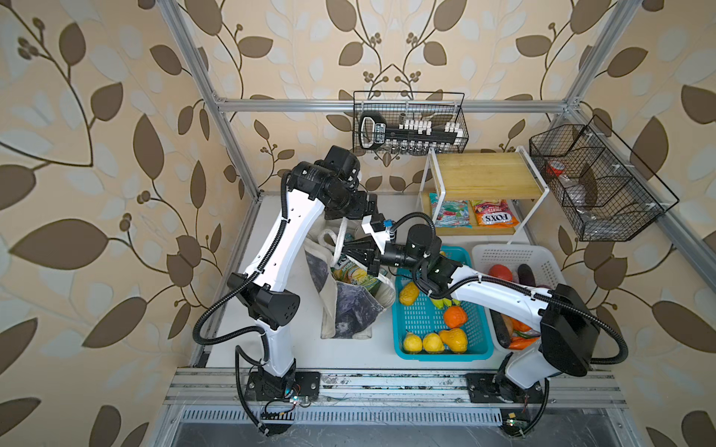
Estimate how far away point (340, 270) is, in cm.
84.3
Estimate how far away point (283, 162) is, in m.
1.134
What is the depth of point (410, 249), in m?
0.585
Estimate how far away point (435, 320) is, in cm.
87.6
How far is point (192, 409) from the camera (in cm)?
72.5
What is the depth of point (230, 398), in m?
0.739
